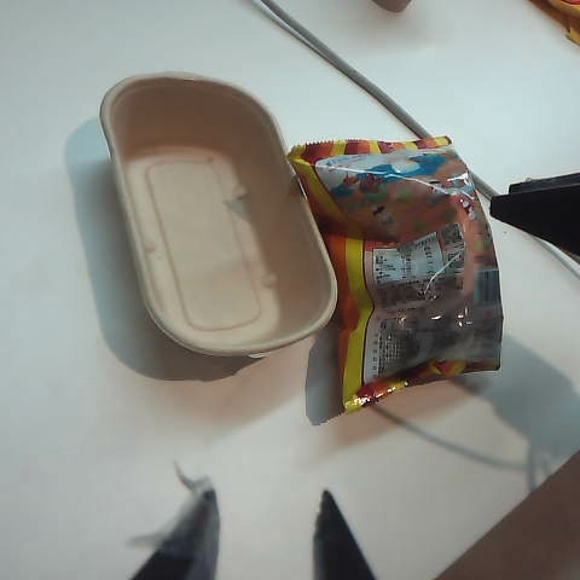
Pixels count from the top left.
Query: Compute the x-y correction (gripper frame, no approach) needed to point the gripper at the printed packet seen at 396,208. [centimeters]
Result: 5 cm right, then 4 cm down
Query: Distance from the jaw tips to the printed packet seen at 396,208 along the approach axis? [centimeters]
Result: 26 cm
